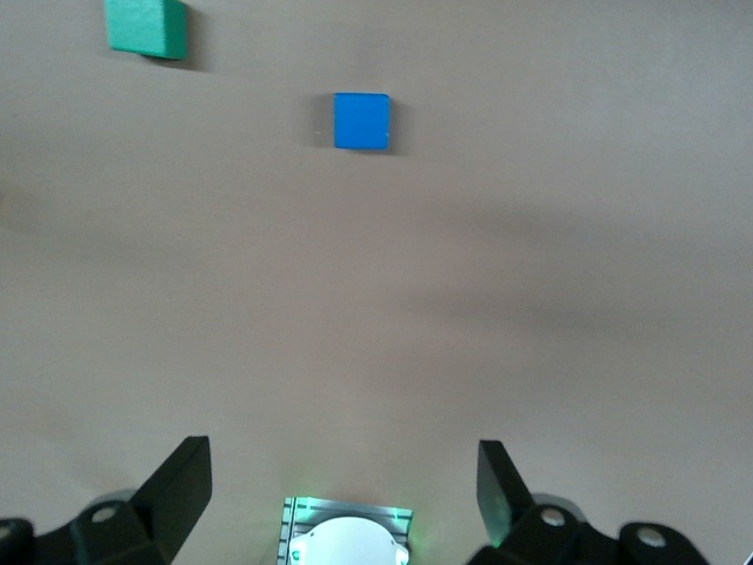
- Give the lateral move that would center the gripper on the block @ [142, 26]. (in m)
- 0.190 m left
- What distance is the block @ [142, 26] from the camera at? (in m)
- 0.387 m
